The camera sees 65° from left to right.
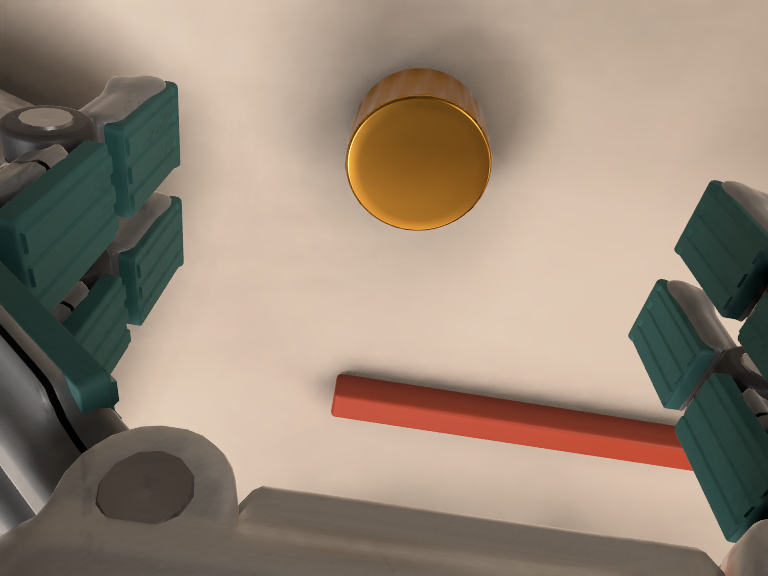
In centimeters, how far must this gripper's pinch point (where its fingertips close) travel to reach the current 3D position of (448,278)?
8.1

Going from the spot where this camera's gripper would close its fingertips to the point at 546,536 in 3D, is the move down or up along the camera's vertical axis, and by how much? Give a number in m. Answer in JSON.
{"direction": "down", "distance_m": 0.040}

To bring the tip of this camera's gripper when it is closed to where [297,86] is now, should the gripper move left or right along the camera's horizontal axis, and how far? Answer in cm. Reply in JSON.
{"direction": "left", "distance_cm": 3.8}

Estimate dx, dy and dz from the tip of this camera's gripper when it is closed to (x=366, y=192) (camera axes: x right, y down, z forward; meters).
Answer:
(-0.016, -0.012, 0.031)

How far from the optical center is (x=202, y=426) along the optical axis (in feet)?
0.924

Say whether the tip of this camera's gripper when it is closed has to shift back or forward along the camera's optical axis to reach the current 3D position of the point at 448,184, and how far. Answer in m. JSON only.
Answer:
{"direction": "forward", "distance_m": 0.028}

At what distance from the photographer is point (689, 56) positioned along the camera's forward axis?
176 millimetres

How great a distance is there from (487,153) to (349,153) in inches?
1.53

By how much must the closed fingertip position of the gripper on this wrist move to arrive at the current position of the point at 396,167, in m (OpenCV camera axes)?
(-0.007, -0.019, 0.026)

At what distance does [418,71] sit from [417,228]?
4.7 cm

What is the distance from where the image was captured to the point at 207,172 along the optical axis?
0.206 metres

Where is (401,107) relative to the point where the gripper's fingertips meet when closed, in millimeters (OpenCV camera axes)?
(-6, -33, 15)

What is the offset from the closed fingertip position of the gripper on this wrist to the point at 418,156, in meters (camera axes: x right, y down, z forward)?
(-0.001, -0.021, 0.023)

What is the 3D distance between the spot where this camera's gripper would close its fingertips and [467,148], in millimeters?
34

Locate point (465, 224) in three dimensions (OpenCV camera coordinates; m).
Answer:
(0.029, -0.022, 0.212)

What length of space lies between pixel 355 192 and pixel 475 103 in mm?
46

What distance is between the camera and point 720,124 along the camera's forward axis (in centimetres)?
18.8

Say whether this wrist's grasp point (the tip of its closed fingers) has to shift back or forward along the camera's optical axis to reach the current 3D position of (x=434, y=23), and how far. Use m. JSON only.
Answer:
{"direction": "forward", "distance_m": 0.027}

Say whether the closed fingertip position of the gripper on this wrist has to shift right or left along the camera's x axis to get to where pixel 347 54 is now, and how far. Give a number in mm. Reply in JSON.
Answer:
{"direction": "left", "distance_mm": 22}

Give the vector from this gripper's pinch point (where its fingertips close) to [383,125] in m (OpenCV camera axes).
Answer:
(-0.011, -0.029, 0.018)
